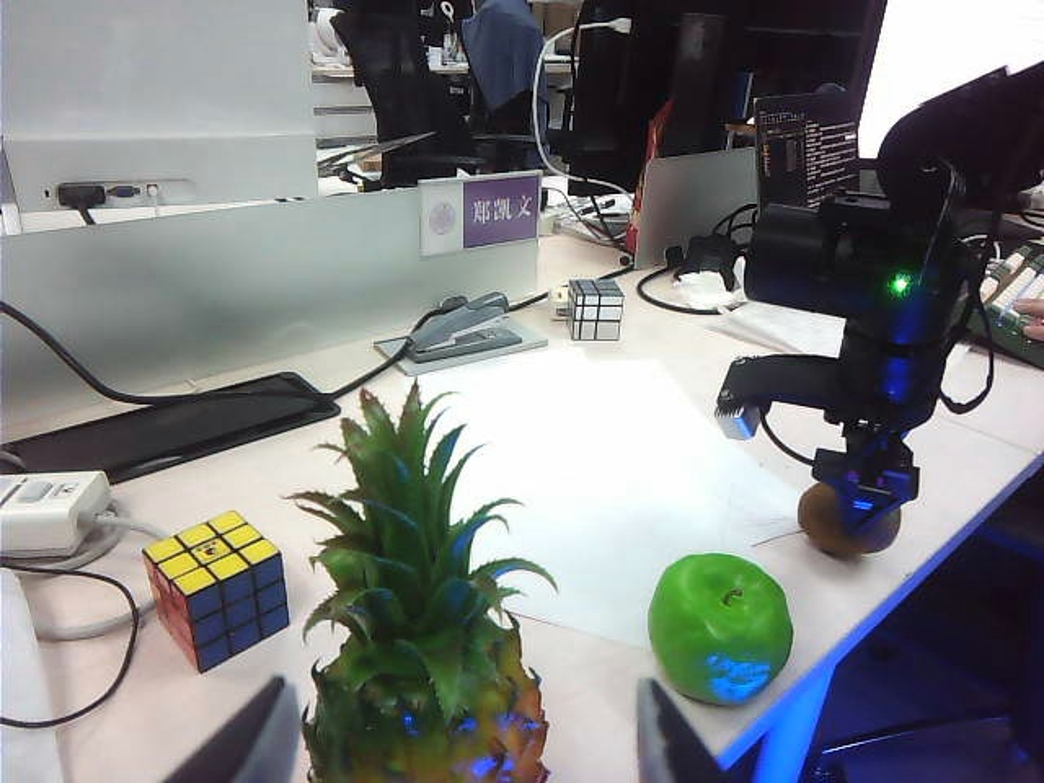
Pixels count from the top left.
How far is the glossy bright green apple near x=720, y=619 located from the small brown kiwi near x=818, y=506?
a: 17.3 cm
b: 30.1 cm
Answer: a: 17.3 cm
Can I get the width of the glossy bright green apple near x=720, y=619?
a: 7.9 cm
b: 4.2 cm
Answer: a: 7.9 cm
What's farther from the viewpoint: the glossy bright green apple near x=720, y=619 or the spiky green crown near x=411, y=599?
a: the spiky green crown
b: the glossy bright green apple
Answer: b: the glossy bright green apple
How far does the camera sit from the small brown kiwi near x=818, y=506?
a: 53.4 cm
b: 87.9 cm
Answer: a: 53.4 cm
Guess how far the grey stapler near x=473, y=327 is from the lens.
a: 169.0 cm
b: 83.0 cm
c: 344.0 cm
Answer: b: 83.0 cm
